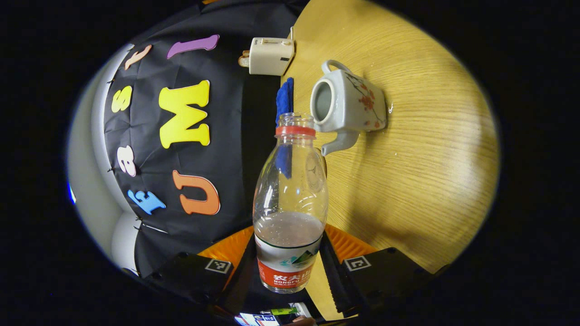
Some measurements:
(1) Based on this photo, what's the distance between the surface at (312, 135) and the surface at (360, 167)?
(a) 20 cm
(b) 6 cm
(c) 11 cm
Solution: c
(2) Estimate depth: the surface at (213, 118).
(a) 55 cm
(b) 169 cm
(c) 296 cm
(d) 96 cm
Solution: a
(3) Distance of the surface at (317, 167) from the lens?
(a) 10 cm
(b) 18 cm
Solution: a
(4) Depth order question: does the surface at (393, 157) come after the surface at (312, 135) going away from the camera?
(a) No
(b) Yes
Solution: b
